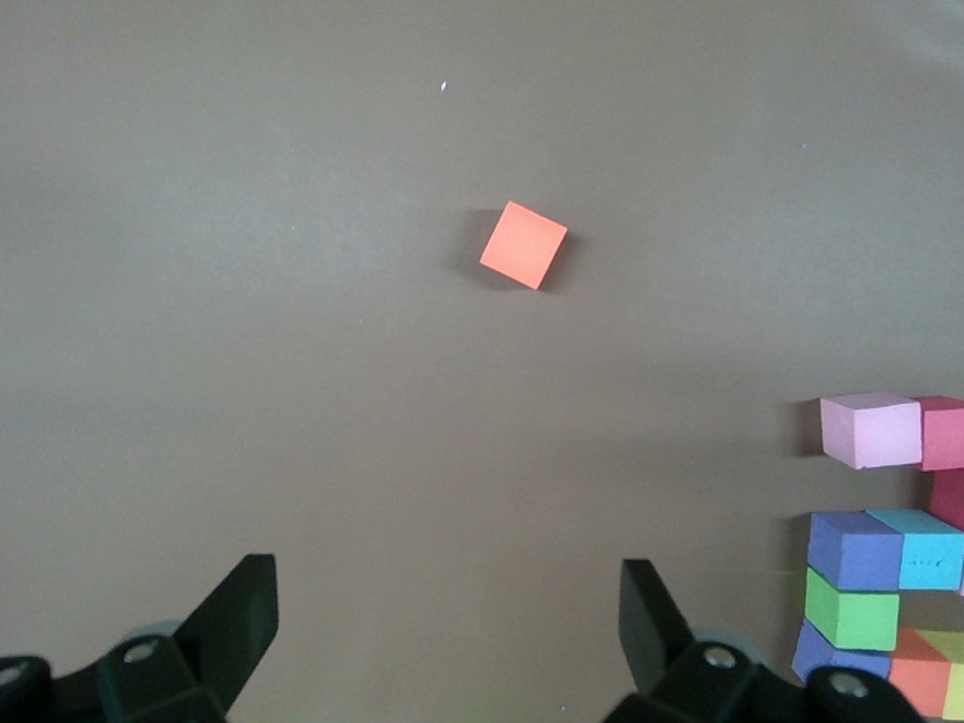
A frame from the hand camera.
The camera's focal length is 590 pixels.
[request] What is the remaining forward travel for the fingers to reach the orange block located at x=523, y=244? Give it in centimeters. A rough figure will do. Return JSON.
[reply] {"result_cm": 39}
[request] Operator question: how far should I jog the arm left/right and up/down to center on the orange block located at x=523, y=244? Give it in centimeters. A rough figure will do. Return JSON. Positive means right and down.
[reply] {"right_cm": 4, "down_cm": -14}
